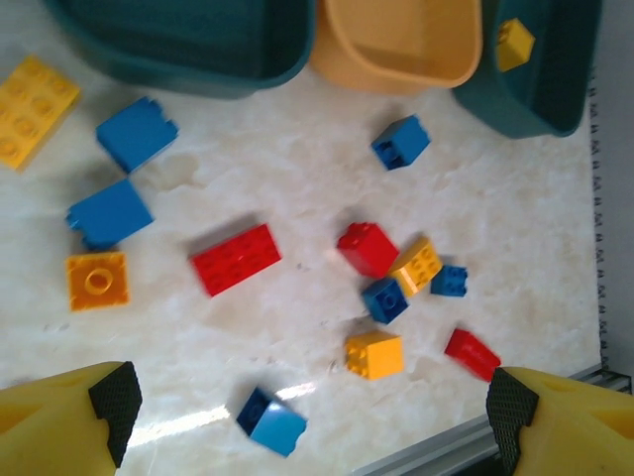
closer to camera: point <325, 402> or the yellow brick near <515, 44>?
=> point <325, 402>
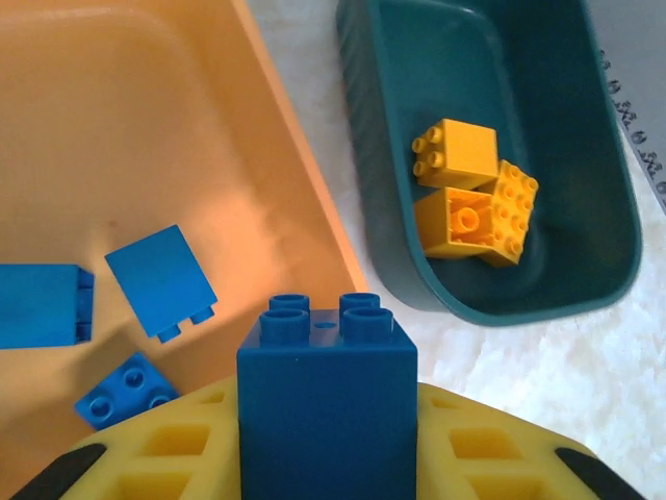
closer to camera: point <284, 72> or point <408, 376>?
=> point <408, 376>
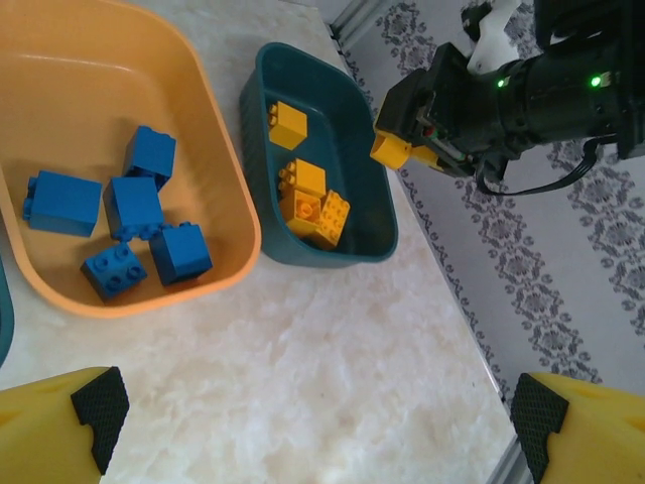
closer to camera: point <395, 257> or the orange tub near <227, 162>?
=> the orange tub near <227, 162>
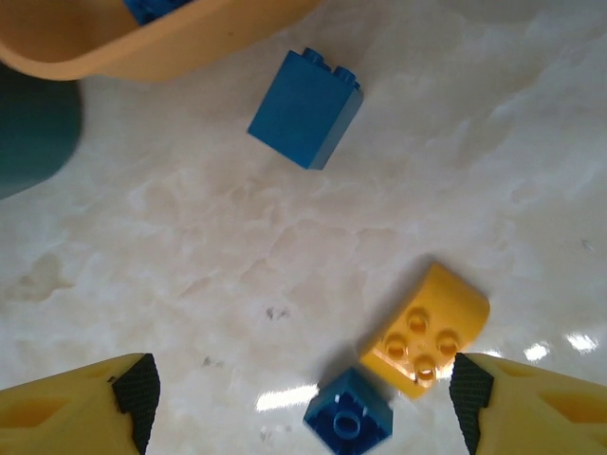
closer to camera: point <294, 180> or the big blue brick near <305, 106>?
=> the big blue brick near <305, 106>
